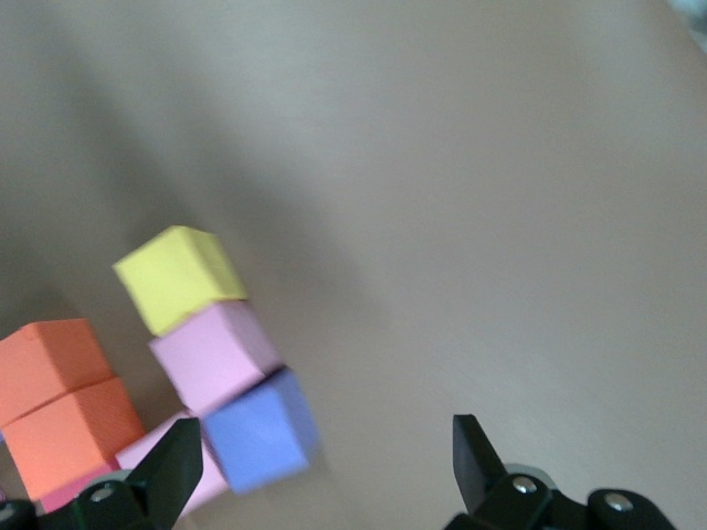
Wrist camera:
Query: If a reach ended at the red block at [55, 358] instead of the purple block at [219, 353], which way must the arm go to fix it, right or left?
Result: Right.
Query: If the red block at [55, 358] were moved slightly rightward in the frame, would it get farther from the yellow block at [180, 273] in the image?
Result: No.
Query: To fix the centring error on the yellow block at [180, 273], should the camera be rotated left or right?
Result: Left.
